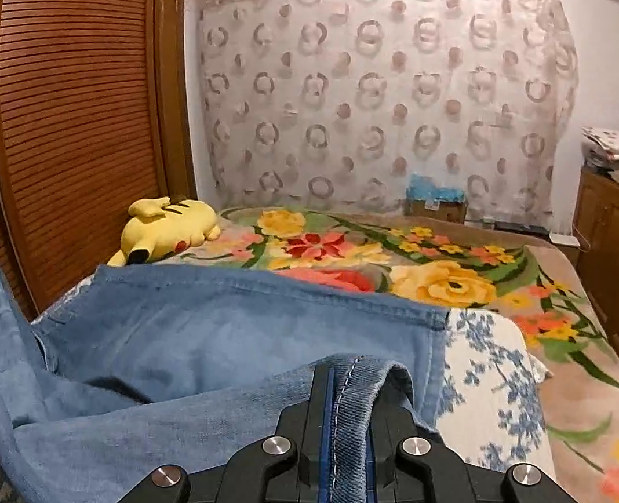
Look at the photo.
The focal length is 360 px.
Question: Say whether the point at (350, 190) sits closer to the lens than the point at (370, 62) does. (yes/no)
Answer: no

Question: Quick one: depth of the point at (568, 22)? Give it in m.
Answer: 1.31 m

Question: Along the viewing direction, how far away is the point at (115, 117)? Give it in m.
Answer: 1.06 m

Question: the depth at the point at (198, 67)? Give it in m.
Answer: 2.04 m

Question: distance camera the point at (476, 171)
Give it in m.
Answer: 1.77 m

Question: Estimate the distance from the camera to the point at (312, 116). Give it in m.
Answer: 1.96 m

